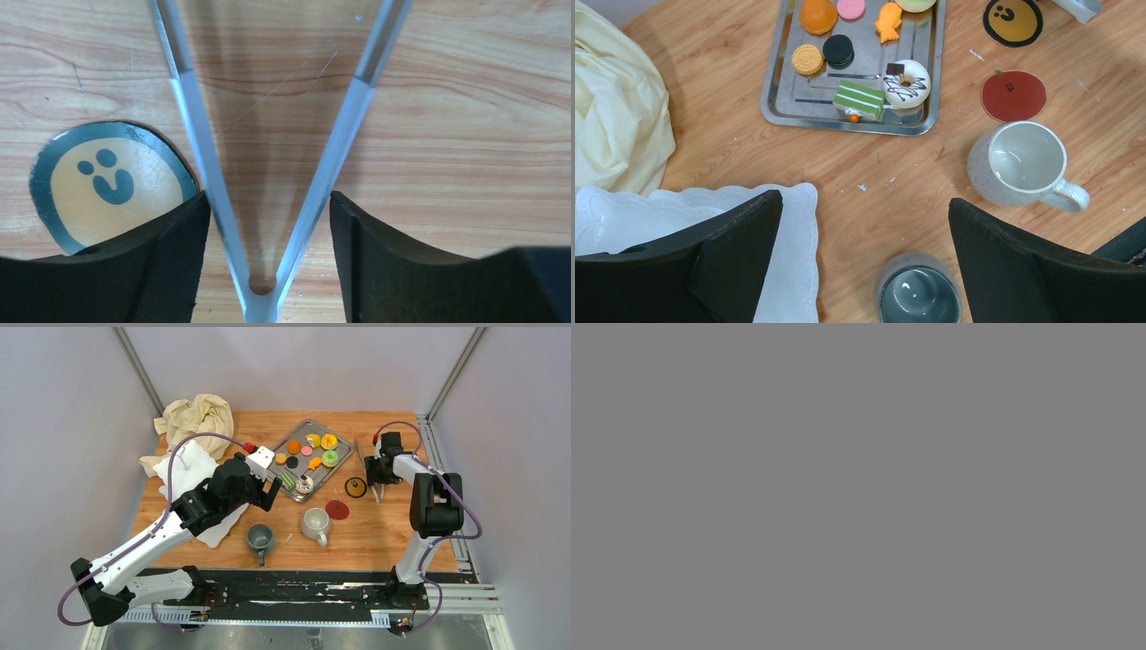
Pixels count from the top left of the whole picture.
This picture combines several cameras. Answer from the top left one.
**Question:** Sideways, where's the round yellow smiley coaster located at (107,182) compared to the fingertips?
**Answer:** 3 inches to the left, roughly.

